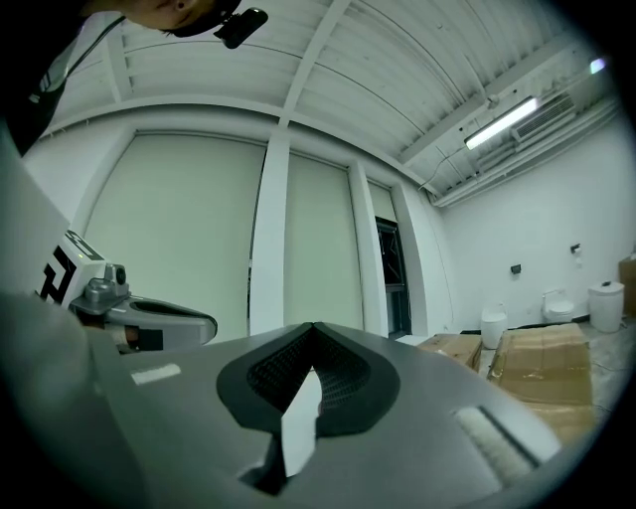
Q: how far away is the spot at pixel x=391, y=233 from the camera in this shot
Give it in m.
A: 1.921 meters from the camera.
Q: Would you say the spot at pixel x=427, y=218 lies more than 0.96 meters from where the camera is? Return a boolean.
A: True
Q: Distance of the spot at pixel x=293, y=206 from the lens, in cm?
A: Roughly 129.0 centimeters from the viewpoint.
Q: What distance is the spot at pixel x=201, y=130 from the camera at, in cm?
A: Approximately 104.2 centimeters.
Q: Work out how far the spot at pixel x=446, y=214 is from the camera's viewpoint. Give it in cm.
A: That's 228.2 centimeters.
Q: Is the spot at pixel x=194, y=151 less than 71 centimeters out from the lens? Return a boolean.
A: False
